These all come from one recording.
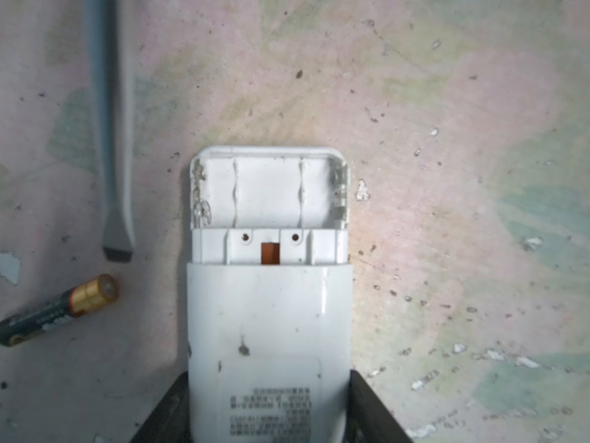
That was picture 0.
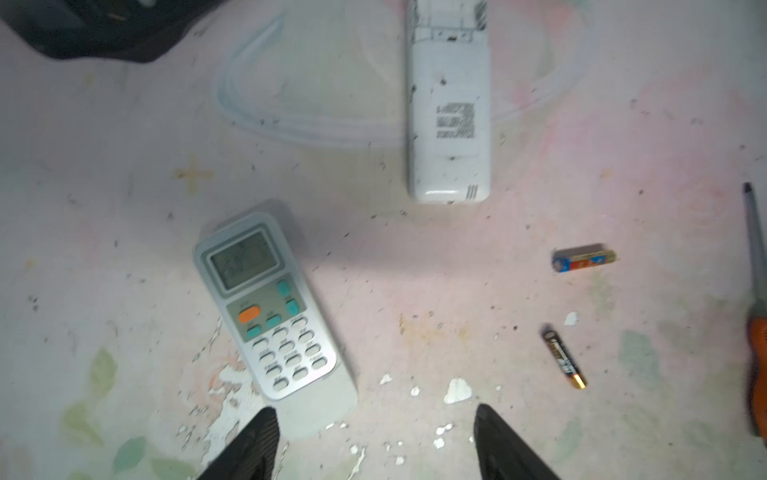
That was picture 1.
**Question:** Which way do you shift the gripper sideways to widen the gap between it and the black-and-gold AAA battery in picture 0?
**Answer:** right

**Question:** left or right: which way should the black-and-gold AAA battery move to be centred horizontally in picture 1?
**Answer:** left

